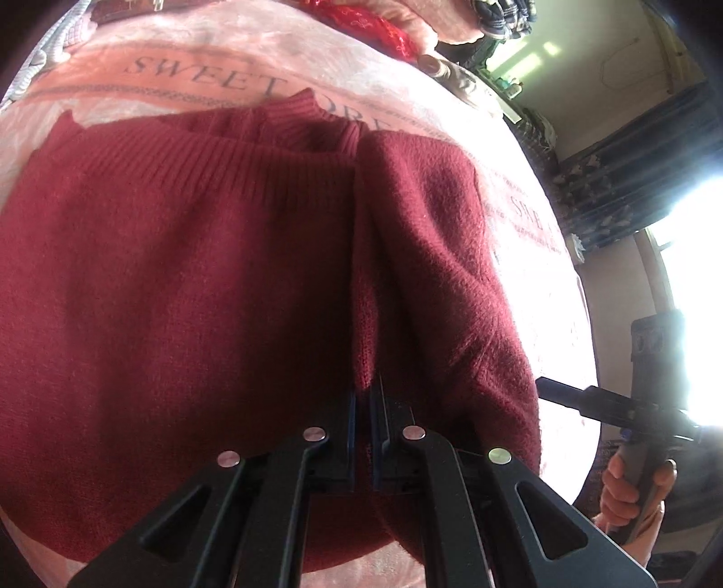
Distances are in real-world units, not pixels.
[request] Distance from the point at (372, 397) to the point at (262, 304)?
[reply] I'd say 63 millimetres.
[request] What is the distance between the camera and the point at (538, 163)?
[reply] Looks like 1631 millimetres.
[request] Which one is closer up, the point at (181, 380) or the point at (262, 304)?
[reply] The point at (181, 380), I think.
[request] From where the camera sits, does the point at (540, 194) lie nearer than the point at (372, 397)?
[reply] No.
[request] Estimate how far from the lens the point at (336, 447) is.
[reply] 74 millimetres, roughly.
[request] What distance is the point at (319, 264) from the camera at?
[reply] It's about 139 millimetres away.
